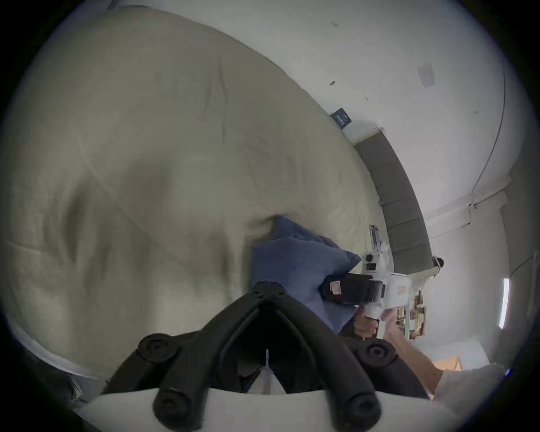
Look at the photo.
In terms of distance from the camera, by what margin does the point at (210, 207) exceed the point at (182, 330)? Answer: 5.6 centimetres
Which object, the point at (181, 258) or the point at (286, 195), has more distance to the camera? Answer: The point at (286, 195)
Not the pixel distance, the real one: how far is the point at (305, 153) from the point at (371, 206)? Answer: 61.2 centimetres
Which sits in front relative to the camera, the point at (168, 279) or the point at (371, 206)? Answer: The point at (168, 279)
Camera-to-point at (305, 153) range? Answer: 35.8 centimetres
What's the spatial distance between the point at (210, 207) and the point at (168, 279)? Answer: 8.1 centimetres
